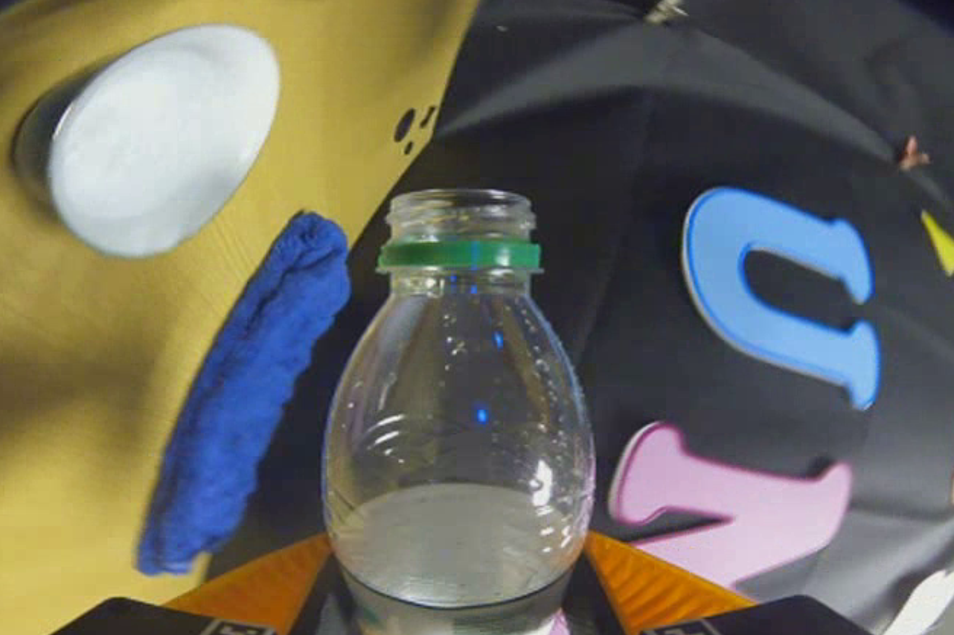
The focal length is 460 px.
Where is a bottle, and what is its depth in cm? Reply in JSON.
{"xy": [460, 436], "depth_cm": 9.2}
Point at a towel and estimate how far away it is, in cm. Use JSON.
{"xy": [298, 288], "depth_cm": 32.5}
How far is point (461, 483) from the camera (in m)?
0.09
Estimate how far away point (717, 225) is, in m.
0.42
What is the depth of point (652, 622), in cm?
8.0
